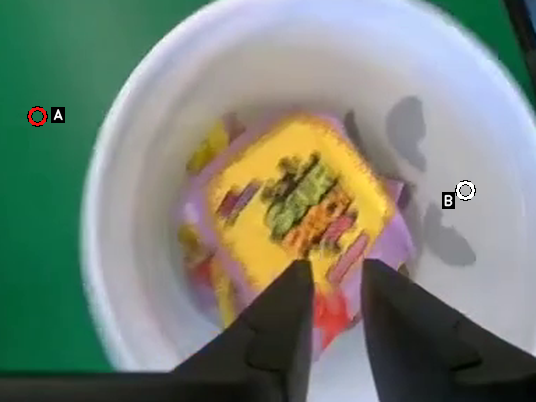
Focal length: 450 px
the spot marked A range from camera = 0.225 m.
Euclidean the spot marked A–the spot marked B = 0.200 m.
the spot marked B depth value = 0.179 m.
